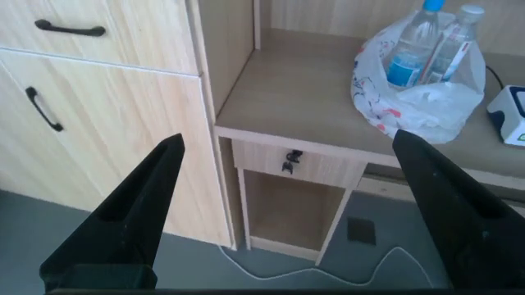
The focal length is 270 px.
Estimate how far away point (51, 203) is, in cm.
111.2
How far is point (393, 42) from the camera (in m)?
0.536
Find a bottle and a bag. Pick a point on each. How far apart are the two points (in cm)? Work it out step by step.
Bottle: pixel (405, 61), depth ≈ 51.0 cm
Bag: pixel (427, 110), depth ≈ 45.7 cm
Gap in the image plane ≈ 10.2 cm
Depth gap = 51.0 - 45.7 = 5.3 cm
Total distance = sqrt(gap in the image plane^2 + depth gap^2) = sqrt(10.2^2 + 5.3^2) = 11.5 cm
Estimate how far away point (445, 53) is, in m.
0.536
